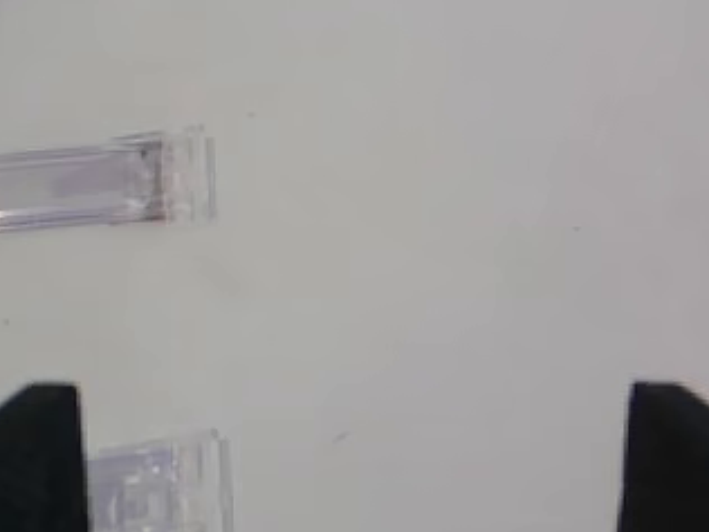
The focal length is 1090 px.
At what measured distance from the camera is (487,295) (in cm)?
34.8

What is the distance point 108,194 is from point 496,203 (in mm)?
130

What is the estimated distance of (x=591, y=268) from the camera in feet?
1.168

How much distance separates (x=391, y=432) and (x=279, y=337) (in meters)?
0.046

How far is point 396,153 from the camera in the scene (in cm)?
38.0

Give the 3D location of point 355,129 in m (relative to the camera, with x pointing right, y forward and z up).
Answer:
(0.000, 0.386, 0.049)

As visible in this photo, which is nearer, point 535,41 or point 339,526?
point 339,526

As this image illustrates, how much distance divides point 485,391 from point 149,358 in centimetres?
10.1

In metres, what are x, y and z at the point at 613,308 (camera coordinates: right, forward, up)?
(0.082, 0.347, -0.013)

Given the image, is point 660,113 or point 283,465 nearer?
point 283,465

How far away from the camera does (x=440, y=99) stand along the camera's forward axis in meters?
0.396

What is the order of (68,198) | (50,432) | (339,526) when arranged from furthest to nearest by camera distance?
(68,198) > (339,526) > (50,432)

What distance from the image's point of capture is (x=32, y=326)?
332 mm

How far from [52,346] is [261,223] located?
0.077 metres

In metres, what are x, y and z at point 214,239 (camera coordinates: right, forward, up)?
(-0.045, 0.354, 0.009)

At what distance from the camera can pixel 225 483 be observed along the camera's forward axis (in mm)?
306

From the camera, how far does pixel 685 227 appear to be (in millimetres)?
369

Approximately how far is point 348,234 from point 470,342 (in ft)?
0.179

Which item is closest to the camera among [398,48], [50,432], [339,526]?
[50,432]

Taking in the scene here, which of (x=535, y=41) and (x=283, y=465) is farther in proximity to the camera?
(x=535, y=41)

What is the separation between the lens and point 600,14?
0.426m

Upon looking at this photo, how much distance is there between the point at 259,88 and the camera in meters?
0.394

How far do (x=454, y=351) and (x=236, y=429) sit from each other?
7.0 cm
